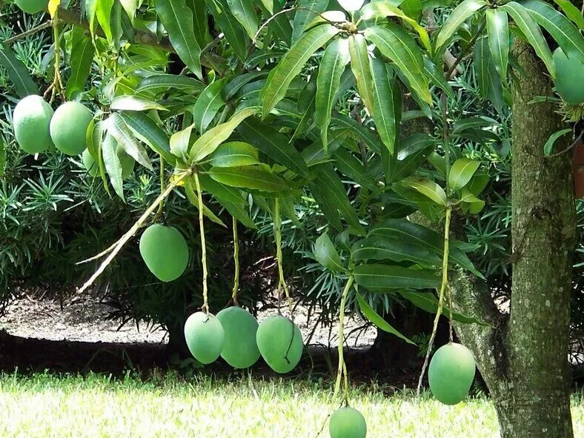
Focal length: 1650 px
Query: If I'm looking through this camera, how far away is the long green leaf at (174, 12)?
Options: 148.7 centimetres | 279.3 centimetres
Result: 279.3 centimetres
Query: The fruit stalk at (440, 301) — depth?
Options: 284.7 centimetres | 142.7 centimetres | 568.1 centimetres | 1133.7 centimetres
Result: 284.7 centimetres
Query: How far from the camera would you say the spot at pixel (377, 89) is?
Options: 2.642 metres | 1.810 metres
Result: 2.642 metres
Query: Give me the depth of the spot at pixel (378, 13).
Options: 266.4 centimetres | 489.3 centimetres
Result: 266.4 centimetres
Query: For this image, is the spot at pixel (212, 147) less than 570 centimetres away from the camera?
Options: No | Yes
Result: Yes
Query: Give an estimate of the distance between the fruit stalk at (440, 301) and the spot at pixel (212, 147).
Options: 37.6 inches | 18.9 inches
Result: 18.9 inches
